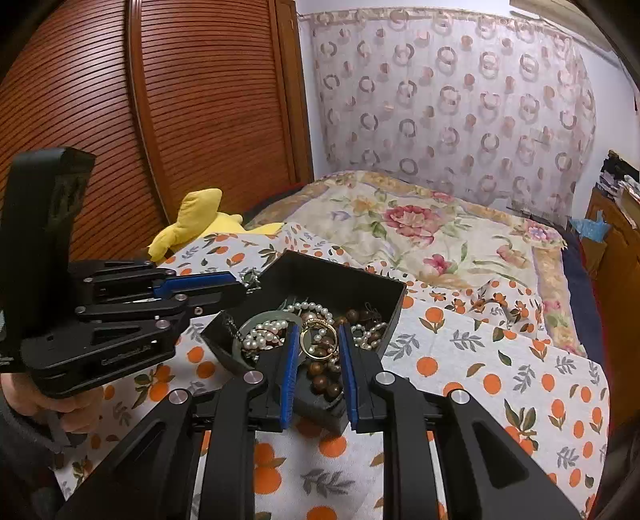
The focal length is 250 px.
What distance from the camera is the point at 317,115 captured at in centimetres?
189.6

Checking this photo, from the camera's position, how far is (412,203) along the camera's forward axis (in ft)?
3.559

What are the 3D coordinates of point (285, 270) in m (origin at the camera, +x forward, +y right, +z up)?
(0.260, -0.035, 0.000)

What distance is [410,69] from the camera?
1.264 metres

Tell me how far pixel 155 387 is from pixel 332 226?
82.5cm

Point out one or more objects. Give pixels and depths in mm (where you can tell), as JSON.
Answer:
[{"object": "gold ring", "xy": [320, 356]}, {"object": "earring", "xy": [252, 277]}, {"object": "box", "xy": [340, 280], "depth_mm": 237}, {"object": "slatted wooden wardrobe", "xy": [180, 120], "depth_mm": 644}]

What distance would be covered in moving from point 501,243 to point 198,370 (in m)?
1.060

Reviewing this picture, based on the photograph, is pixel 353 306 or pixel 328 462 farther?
pixel 353 306

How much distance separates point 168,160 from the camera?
26.30 inches

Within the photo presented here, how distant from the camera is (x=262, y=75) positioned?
2.763 feet

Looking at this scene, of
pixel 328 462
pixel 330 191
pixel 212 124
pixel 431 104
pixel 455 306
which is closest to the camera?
pixel 328 462

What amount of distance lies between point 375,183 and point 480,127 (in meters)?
1.032

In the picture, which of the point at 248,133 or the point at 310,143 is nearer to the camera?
the point at 248,133

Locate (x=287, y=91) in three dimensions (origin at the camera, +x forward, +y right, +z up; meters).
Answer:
(0.988, -0.155, 0.888)

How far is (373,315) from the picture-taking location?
22.9 cm

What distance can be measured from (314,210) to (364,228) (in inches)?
8.55

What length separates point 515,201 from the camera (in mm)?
1382

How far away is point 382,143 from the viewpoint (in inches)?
69.58
